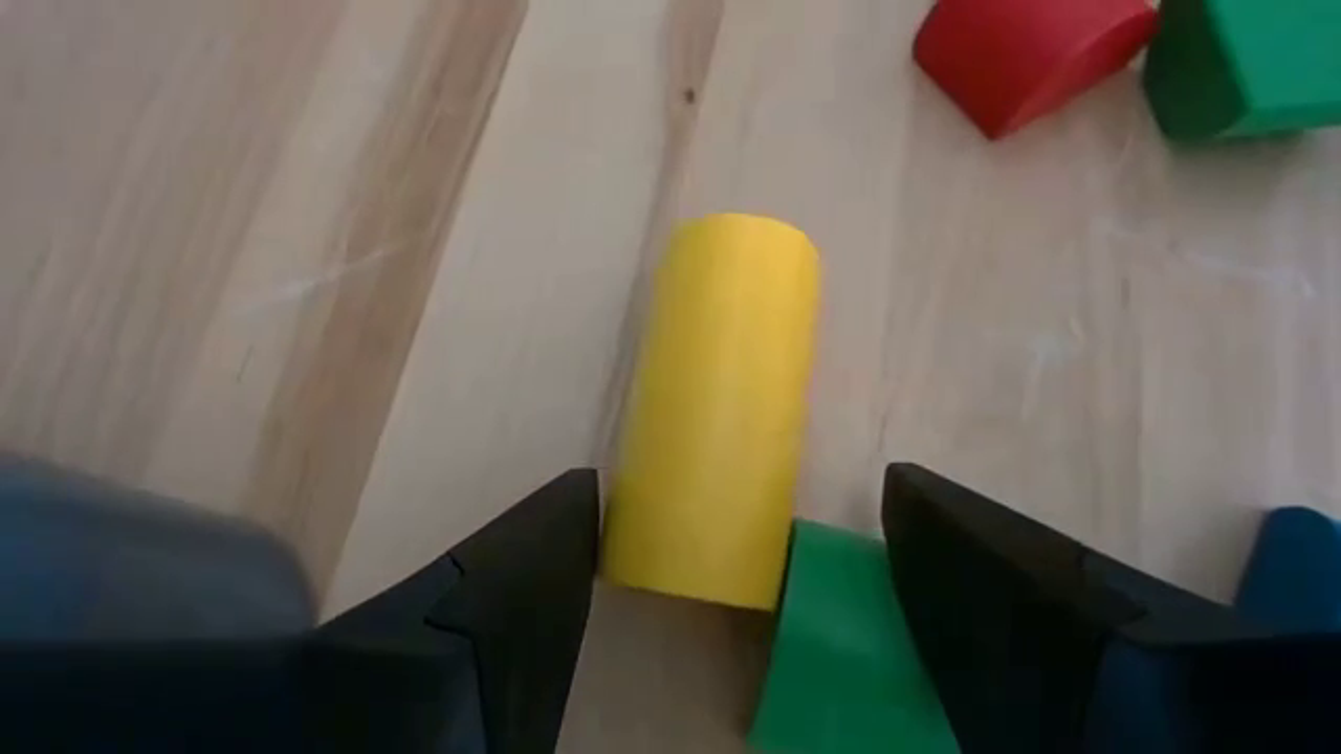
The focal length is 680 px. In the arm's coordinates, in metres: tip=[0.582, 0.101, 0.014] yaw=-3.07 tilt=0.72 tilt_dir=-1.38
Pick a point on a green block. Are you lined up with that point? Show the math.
Green block: at (841, 641)
Going straight down, the gripper lands at: (741, 495)
Offset right in the picture ≈ 0.012 m
Offset up in the picture ≈ -0.022 m
Picture right, in the arm's axes = (cos(yaw), sin(yaw)) = (cos(-3.07), sin(-3.07)) = (-0.997, -0.072)
Picture up, in the arm's axes = (-sin(yaw), cos(yaw)) = (0.072, -0.997)
Move = offset right · picture right + offset up · picture up = 0.012 · (-0.997, -0.072) + (-0.022) · (0.072, -0.997) = (-0.014, 0.021) m
Target = tip + move = (0.582, 0.101) + (-0.014, 0.021) = (0.568, 0.122) m
Length of the move = √((-0.014)² + 0.021²) = 0.025 m
Lined up (within 0.02 m)? 0.025 ≥ 0.02, so no
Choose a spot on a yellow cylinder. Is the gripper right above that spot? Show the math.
Yellow cylinder: at (713, 409)
Going straight down, the gripper lands at: (741, 495)
Offset right in the picture ≈ -0.004 m
Offset up in the picture ≈ 0.010 m
Picture right, in the arm's axes = (cos(yaw), sin(yaw)) = (cos(-3.07), sin(-3.07)) = (-0.997, -0.072)
Picture up, in the arm's axes = (-sin(yaw), cos(yaw)) = (0.072, -0.997)
Move = offset right · picture right + offset up · picture up = -0.004 · (-0.997, -0.072) + 0.010 · (0.072, -0.997) = (0.005, -0.010) m
Target = tip + move = (0.582, 0.101) + (0.005, -0.010) = (0.587, 0.091) m
Length of the move = √(0.005² + (-0.010)²) = 0.011 m
Lined up (within 0.02 m)? 0.011 < 0.02, so yes
